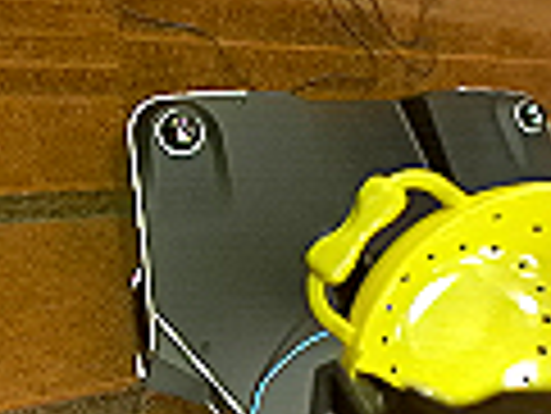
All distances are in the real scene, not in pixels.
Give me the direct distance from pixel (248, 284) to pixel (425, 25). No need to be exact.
Roughly 90 cm in a straight line.

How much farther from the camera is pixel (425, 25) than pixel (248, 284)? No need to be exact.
Roughly 59 cm.

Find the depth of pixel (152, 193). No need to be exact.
Maybe 44 cm.

